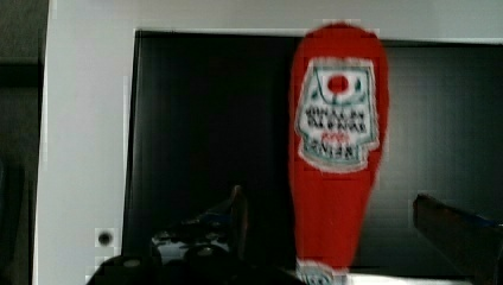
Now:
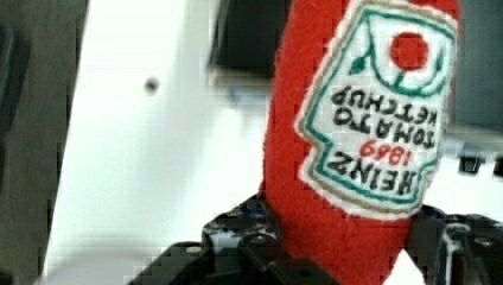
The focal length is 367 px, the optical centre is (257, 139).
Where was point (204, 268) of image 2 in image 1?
on the gripper
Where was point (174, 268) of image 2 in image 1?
on the gripper
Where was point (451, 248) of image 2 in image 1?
moved
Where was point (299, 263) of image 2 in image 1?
on the gripper
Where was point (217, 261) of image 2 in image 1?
on the gripper
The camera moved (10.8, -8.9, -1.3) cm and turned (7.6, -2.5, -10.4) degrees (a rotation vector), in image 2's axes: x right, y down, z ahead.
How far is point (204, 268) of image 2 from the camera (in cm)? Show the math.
In image 1: it moves with the camera, so can't triangulate
Estimated depth ≈ 9.8 cm
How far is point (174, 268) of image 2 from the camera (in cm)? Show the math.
In image 1: it moves with the camera, so can't triangulate
Estimated depth ≈ 9.5 cm
